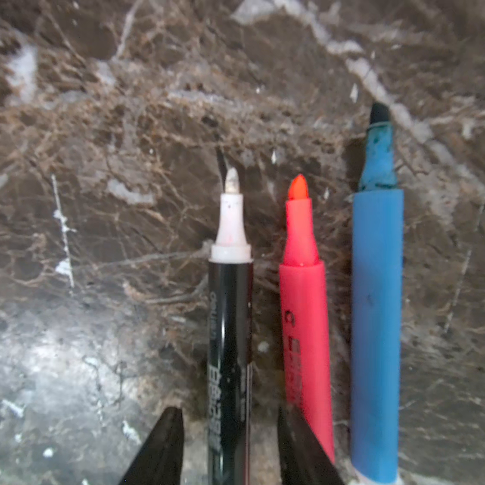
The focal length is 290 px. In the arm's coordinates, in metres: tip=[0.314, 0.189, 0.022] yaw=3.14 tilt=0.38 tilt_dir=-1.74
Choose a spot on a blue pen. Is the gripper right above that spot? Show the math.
Blue pen: at (376, 334)
Going straight down, the gripper lands at: (231, 422)
Gap right in the image ≈ 0.047 m
Gap up in the image ≈ 0.027 m
Image right, in the arm's axes = (cos(yaw), sin(yaw)) = (cos(3.14), sin(3.14)) = (-1.000, 0.002)
Image up, in the arm's axes = (-sin(yaw), cos(yaw)) = (-0.002, -1.000)
Move = gap right * image right + gap up * image up = 0.047 * (-1.000, 0.002) + 0.027 * (-0.002, -1.000) = (-0.047, -0.027) m
Target = tip + move = (0.314, 0.189) + (-0.047, -0.027) = (0.267, 0.162) m
Distance to move = sqrt((-0.047)^2 + (-0.027)^2) = 0.054 m
Lined up (within 0.02 m)? 0.054 >= 0.02, so no
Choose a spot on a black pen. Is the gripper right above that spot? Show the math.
Black pen: at (230, 358)
Going straight down, the gripper lands at: (231, 422)
Gap right in the image ≈ -0.001 m
Gap up in the image ≈ 0.024 m
Image right, in the arm's axes = (cos(yaw), sin(yaw)) = (cos(3.14), sin(3.14)) = (-1.000, 0.002)
Image up, in the arm's axes = (-sin(yaw), cos(yaw)) = (-0.002, -1.000)
Move = gap right * image right + gap up * image up = -0.001 * (-1.000, 0.002) + 0.024 * (-0.002, -1.000) = (0.001, -0.024) m
Target = tip + move = (0.314, 0.189) + (0.001, -0.024) = (0.315, 0.165) m
Distance to move = sqrt(0.001^2 + (-0.024)^2) = 0.024 m
Lined up (within 0.02 m)? 0.024 >= 0.02, so no
